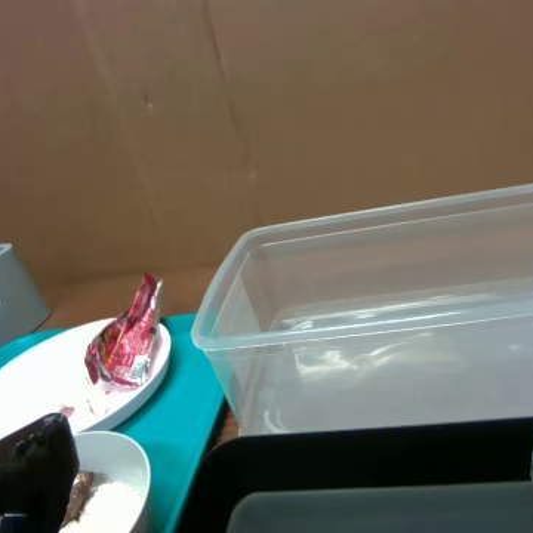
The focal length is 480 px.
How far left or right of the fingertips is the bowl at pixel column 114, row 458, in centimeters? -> 12.4 centimeters to the left, more or less.
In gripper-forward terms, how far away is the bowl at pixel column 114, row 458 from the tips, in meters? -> 0.160 meters.
